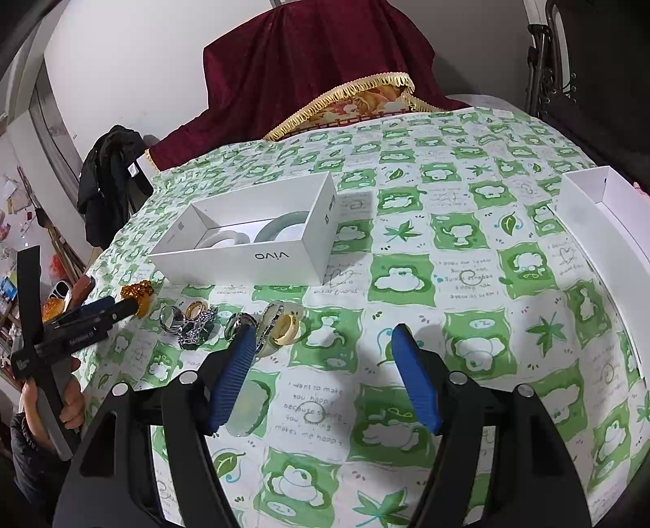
Check the photo: how much farther is the spot at (x=327, y=269) than the spot at (x=299, y=437)?
a. 8 centimeters
b. 5 centimeters
a
I'd like the distance from the camera to the spot at (x=161, y=276).
a. 60 centimeters
b. 92 centimeters
c. 40 centimeters
d. 26 centimeters
d
What's the distance to the spot at (x=226, y=401) from the camera position?
a. 13 centimeters
b. 7 centimeters
b
Need depth of the spot at (x=479, y=363) from the camera.
a. 16 centimeters
b. 11 centimeters
b
Find the depth of the spot at (x=286, y=444).
a. 11 centimeters
b. 2 centimeters
c. 5 centimeters
d. 24 centimeters
a
In three-dimensional space, how far apart are the spot at (x=226, y=401) and the spot at (x=170, y=80)?
a. 112 centimeters
b. 194 centimeters
a
Tell me the distance between the camera and the spot at (x=170, y=80).
a. 64 centimeters
b. 126 centimeters
c. 16 centimeters
d. 32 centimeters
a
